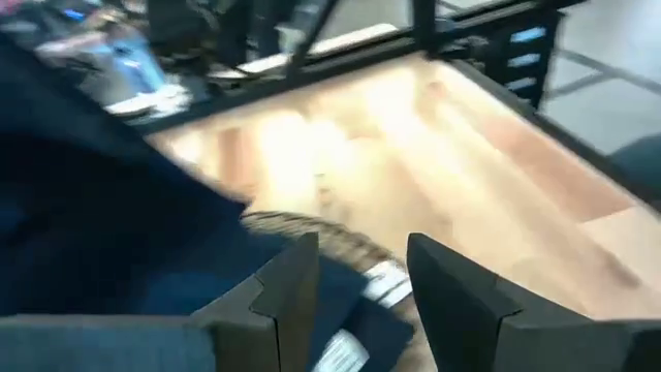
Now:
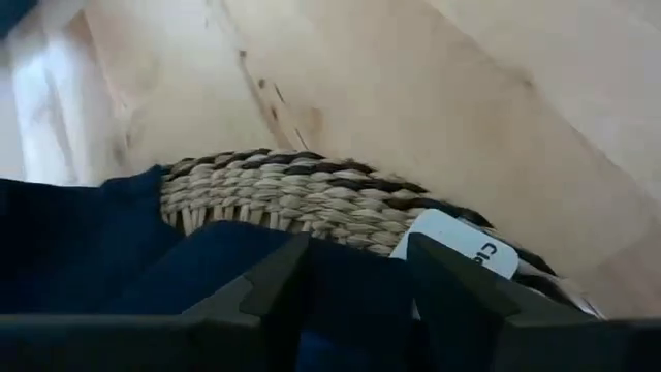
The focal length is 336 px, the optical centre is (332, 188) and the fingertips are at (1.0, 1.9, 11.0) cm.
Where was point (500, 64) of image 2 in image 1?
[435, 211]
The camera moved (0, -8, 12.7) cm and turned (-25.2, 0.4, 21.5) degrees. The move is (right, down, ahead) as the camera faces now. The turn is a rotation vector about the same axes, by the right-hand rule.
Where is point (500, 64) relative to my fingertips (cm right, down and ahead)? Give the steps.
Same point in image 1: (435, 211)
Lens distortion: small
With the camera's turn undone = (435, 211) rotated by (25.2, -0.4, -21.5) degrees = (414, 16)
Shift in x = 414 - 500 = -86 px
Pixels from centre = 414 - 332 = 82 px
Depth = (focal length * move right - pixels from centre * move ahead) / shift = (336 * 0 - 82 * 12.7) / (-86) = (0 - 1041.4) / (-86) = -1041.4 / (-86) = 12.1 cm
Right of the camera = (x - centre x) * depth / focal length = (500 - 332) * 12.1 / 336 = 6.0 cm
Down from the camera = (y - centre y) * depth / focal length = (64 - 188) * 12.1 / 336 = -4.5 cm
From the fingertips = (right, down, depth) - fingertips = (6.0, -4.5, 12.1) - (1.0, 1.9, 11.0) = (5.0, -6.4, 1.1) cm
If I closed now, would that point be between the fingertips? no
